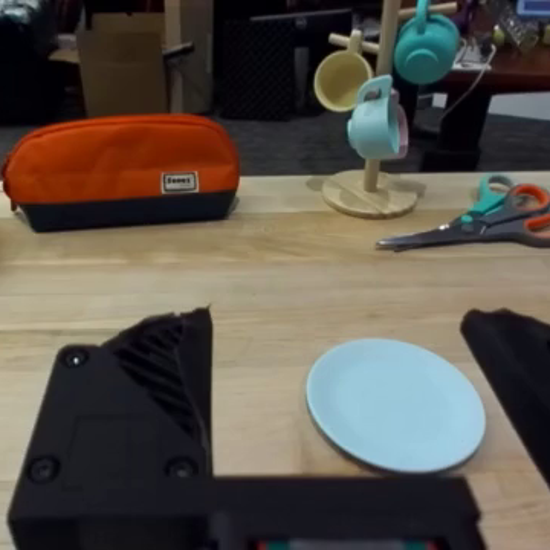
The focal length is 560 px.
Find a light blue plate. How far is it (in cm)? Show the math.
Location: (397, 404)
Opposite edges: (314, 365), (476, 446)
Size in the image = sqrt((476 - 314)^2 + (446 - 365)^2) = 181 px
Actual size: about 11.4 cm
Distance = focal length * actual size / size in the image = 560 * 11.4 / 181 = 35.3 cm
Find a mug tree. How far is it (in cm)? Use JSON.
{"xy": [372, 179], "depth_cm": 59.5}
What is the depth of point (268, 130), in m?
3.06
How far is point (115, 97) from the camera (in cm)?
304.6
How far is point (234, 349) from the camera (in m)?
0.42
